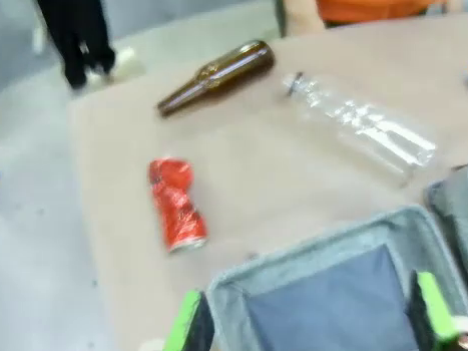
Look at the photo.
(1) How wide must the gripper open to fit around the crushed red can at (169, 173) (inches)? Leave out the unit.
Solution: 1.8
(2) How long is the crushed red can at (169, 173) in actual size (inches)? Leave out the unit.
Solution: 4.6
